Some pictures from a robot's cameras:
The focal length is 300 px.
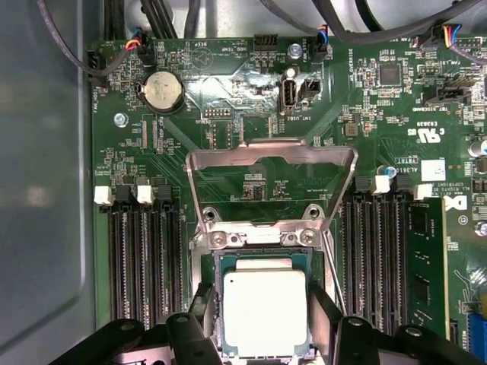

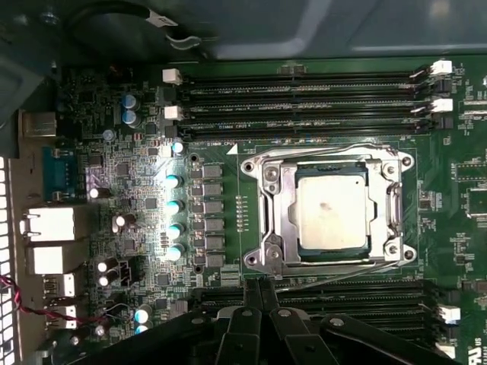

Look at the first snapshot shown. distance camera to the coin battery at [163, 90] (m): 0.156
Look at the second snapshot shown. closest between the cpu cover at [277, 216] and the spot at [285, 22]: spot at [285, 22]
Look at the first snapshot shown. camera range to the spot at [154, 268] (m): 0.158
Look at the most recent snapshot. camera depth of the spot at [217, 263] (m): 0.173
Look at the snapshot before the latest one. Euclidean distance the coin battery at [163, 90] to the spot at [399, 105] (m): 0.127
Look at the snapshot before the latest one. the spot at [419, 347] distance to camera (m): 0.092
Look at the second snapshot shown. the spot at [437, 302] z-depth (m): 0.168
